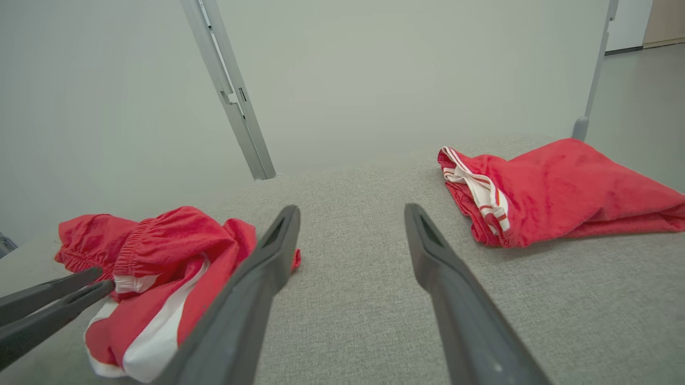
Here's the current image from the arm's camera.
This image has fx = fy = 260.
I need to know if the garment seen at (492, 192) is closer than 61 centimetres to the camera. Answer yes or no.
yes
What's the camera depth reading for the point at (83, 225) (cm)?
25.5 centimetres
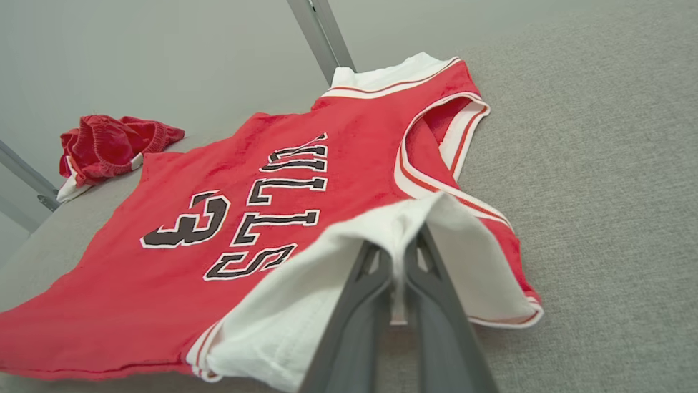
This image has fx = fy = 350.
I need to know if the crumpled garment seen at (109, 147) is closer than 100 centimetres to the camera. Answer yes or no.
yes
What's the camera depth reading for the point at (541, 41) (cm)?
33.7 centimetres
